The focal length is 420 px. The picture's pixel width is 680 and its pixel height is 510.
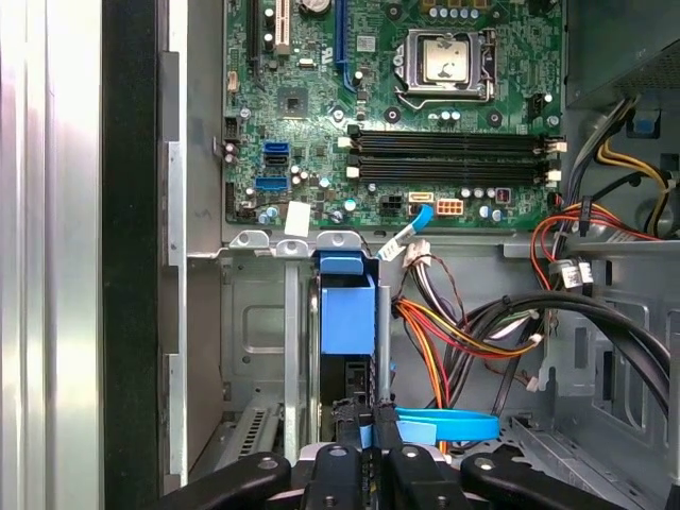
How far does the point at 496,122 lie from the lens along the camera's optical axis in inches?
12.16

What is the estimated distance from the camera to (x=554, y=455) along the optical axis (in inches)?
10.21

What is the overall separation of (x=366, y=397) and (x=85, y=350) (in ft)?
0.829

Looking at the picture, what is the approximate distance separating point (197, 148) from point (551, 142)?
0.790 feet

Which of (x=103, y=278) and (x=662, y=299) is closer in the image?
(x=103, y=278)

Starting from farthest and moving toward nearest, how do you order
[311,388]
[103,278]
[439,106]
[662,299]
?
[439,106] → [662,299] → [311,388] → [103,278]

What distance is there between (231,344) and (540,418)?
0.249 metres

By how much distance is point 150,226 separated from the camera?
5.76 inches

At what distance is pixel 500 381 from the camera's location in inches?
12.92

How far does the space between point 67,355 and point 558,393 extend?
0.354 m

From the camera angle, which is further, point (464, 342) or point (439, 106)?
point (439, 106)

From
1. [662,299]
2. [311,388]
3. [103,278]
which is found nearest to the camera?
[103,278]

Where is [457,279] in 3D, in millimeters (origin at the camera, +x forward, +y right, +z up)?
(322, 90, -15)

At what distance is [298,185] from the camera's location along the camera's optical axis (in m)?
0.304

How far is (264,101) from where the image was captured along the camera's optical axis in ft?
0.995

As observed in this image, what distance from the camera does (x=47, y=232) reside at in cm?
31.5

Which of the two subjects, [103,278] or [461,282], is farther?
[461,282]

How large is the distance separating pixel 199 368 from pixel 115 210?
133 millimetres

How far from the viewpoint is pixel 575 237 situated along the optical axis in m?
0.296

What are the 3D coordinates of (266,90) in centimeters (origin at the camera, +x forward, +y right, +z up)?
(30.1, -5.3, 12.2)

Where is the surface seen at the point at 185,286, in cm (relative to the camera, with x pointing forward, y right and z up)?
(15.4, -5.7, -1.0)

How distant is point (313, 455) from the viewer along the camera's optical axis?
0.116m

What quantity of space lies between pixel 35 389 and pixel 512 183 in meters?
0.391
